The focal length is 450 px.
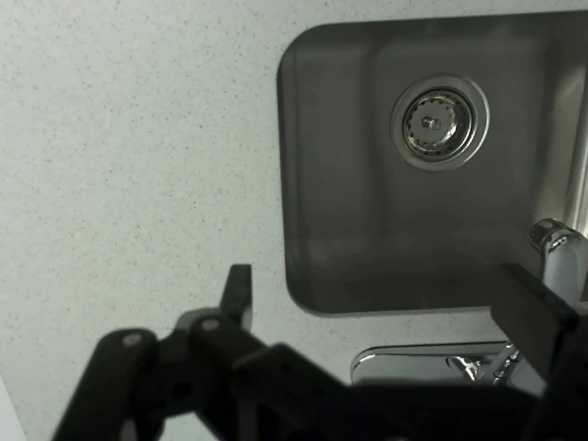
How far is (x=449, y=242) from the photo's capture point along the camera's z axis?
570mm

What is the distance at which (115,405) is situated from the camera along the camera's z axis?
8.7 cm

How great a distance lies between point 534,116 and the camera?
0.529 meters

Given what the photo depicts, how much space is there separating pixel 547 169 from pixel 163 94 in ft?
1.482

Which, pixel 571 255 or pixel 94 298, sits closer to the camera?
pixel 571 255

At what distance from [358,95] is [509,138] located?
18.7 cm

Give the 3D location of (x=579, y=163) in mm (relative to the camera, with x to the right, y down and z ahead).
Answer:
(334, -67, 537)

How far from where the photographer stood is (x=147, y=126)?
374 millimetres

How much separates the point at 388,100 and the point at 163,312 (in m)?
0.342

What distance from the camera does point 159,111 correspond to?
0.370 m

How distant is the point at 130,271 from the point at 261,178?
15.5 cm

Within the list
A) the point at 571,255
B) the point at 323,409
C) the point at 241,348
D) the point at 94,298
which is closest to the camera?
the point at 323,409

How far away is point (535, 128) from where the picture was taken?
0.533 m

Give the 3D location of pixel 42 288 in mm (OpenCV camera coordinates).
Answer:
(-241, 65, 425)

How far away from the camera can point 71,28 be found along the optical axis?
34.5 cm

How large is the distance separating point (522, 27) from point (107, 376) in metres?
0.544

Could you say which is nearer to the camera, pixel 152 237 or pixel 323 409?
pixel 323 409

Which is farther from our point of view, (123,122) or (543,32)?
(543,32)

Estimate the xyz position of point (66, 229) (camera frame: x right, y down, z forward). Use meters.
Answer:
(-0.207, 0.008, 0.404)

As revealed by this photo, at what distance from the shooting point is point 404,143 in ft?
1.781

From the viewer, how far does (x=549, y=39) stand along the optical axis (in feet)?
1.625

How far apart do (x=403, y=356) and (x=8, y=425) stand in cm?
42.8

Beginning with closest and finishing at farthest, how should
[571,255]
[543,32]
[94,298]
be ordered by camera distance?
[571,255] < [94,298] < [543,32]
